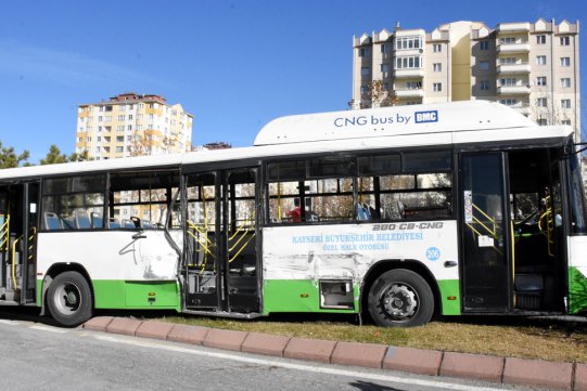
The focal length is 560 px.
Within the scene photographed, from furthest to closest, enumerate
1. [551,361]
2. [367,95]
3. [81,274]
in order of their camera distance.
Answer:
[367,95], [81,274], [551,361]

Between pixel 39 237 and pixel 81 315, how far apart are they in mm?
1782

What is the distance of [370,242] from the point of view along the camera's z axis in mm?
8451

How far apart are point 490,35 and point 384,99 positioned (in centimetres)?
5833

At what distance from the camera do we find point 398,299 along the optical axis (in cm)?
828

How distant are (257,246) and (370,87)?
21537mm

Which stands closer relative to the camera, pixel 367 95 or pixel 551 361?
pixel 551 361

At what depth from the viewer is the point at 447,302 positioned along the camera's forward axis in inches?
320

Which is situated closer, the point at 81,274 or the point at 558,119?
the point at 81,274

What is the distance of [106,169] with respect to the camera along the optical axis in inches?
394

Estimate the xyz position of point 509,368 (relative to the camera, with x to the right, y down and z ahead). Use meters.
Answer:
(2.31, 1.86, 6.07)

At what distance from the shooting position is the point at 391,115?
8941 millimetres

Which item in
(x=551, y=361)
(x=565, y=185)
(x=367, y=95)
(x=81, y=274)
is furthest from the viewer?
(x=367, y=95)

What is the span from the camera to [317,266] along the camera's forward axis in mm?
8647

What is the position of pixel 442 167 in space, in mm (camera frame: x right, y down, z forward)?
(2209, -420, 8372)

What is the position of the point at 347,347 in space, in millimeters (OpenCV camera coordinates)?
(681, 1914, 7050)

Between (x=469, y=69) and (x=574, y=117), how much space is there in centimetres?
1978

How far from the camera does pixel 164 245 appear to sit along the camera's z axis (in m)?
9.45

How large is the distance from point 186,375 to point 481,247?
4.45 m

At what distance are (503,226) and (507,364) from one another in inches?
94.8

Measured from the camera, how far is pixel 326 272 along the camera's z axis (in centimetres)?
860

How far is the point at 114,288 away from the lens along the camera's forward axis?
973cm

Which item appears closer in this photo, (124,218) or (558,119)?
(124,218)
